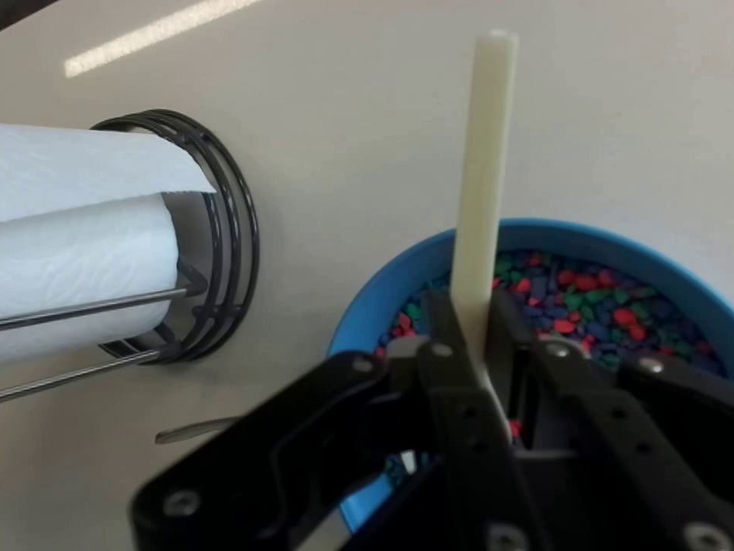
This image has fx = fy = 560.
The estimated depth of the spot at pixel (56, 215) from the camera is 0.241m.
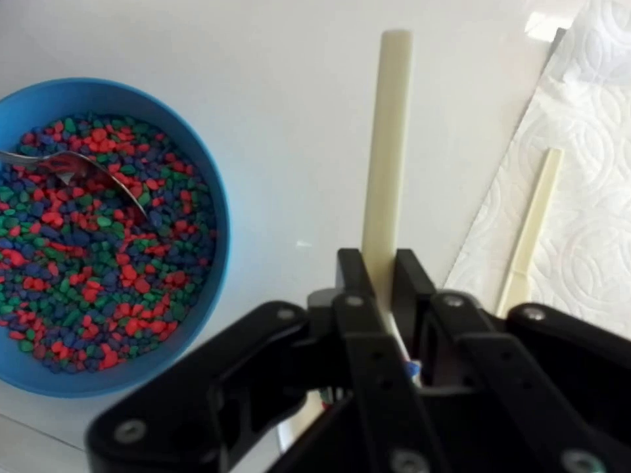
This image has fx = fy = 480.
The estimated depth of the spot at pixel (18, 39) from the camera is 0.331m.
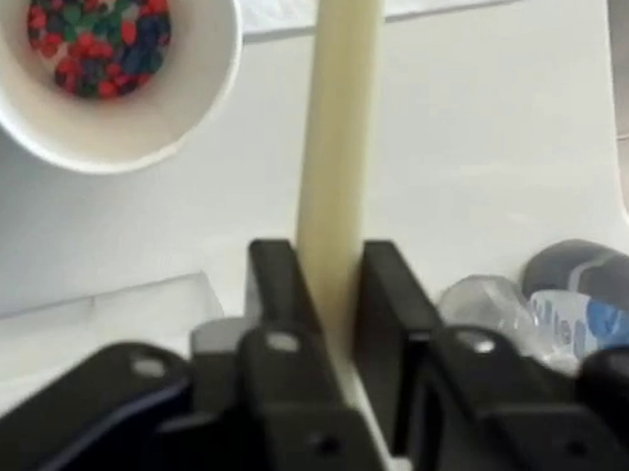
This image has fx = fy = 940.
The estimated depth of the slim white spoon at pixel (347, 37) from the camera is 0.152m.
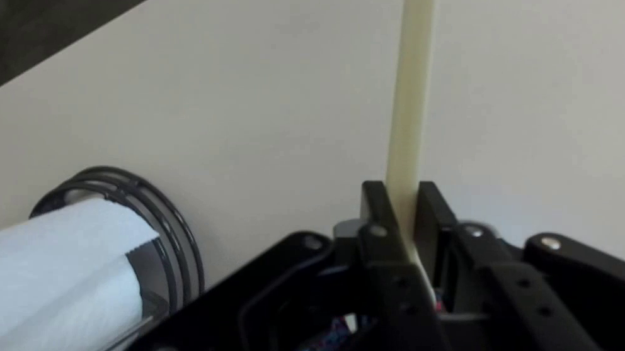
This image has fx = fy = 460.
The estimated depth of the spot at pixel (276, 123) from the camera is 0.305m.
